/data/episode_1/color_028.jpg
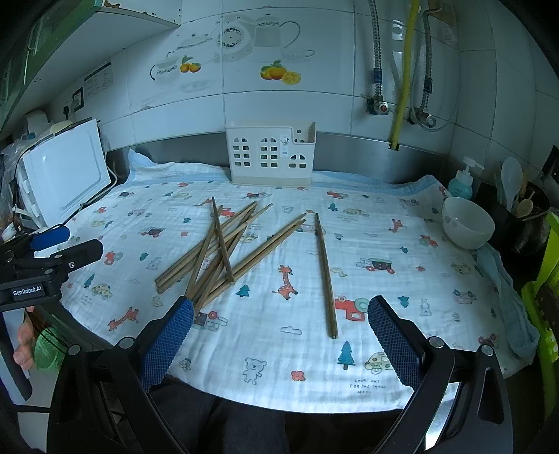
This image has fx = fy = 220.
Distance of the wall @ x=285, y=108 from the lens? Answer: 47.2cm
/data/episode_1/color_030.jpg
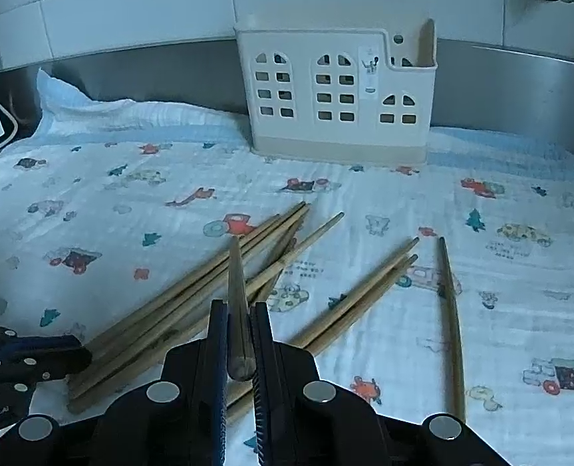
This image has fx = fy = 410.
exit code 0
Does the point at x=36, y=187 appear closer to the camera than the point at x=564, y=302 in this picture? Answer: nope
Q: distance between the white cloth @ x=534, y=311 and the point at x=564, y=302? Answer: 3.0cm
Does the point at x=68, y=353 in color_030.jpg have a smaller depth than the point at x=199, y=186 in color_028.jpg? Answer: yep
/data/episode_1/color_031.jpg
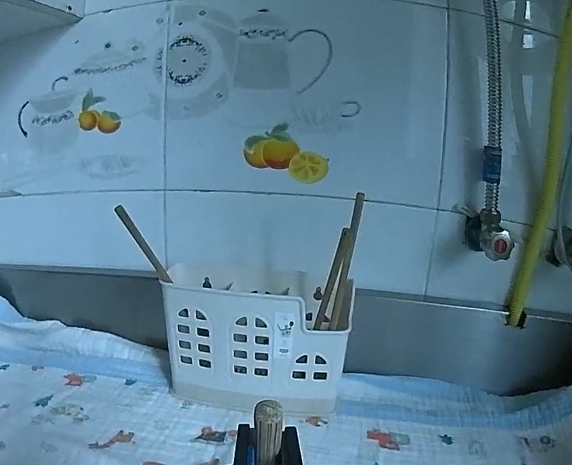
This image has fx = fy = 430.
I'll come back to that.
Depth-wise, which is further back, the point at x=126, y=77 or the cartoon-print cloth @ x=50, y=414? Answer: the point at x=126, y=77
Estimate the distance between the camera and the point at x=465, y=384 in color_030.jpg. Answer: 21.2cm
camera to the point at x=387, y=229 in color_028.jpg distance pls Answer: 35.1cm
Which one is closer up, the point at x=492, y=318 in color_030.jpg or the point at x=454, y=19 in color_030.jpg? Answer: the point at x=492, y=318 in color_030.jpg
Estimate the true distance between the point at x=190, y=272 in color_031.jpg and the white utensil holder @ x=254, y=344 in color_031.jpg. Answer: 11.4cm
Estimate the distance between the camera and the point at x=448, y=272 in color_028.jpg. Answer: 26.2cm
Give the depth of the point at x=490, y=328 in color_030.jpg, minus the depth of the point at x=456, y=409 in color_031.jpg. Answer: -21.6cm
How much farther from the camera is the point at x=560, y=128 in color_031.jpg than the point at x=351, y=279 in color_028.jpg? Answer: 13.9cm
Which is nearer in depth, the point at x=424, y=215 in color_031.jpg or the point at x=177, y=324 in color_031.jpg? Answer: the point at x=177, y=324 in color_031.jpg
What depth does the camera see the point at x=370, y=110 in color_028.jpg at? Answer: 43.9cm
